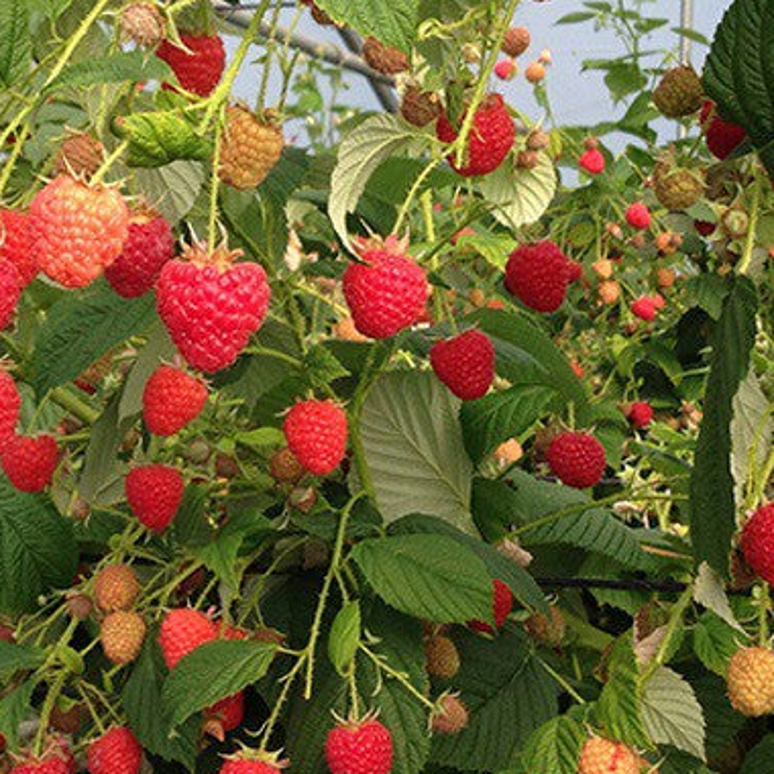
Operator: Give your best guess for how wide the red raspberry near (212, 306) is. Report lengths in centimetres.
Robot: 2.3 centimetres
Operator: What is the true 3D distance from the red raspberry near (212, 306) to the dark green mature leaf near (720, 428)? Report lengths in centimetres.
Robot: 14.3 centimetres
Operator: So how long's the dark green mature leaf near (720, 428)? Report lengths in centimetres.
Robot: 7.0 centimetres
Operator: Estimate the distance from the camera to the red raspberry near (212, 306). Report lengths in centimetres.
Robot: 47.7 centimetres
Operator: What's the camera depth reading for the dark green mature leaf near (720, 428)? Report lengths in centimetres.
Robot: 54.6 centimetres
